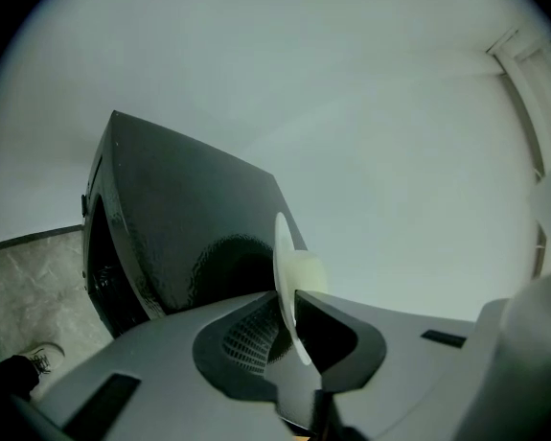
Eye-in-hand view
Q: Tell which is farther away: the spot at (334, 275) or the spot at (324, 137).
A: spot at (334, 275)
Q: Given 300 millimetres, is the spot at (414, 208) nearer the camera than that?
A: No.
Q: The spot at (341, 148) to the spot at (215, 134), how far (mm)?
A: 486
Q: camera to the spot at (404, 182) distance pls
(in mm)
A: 409
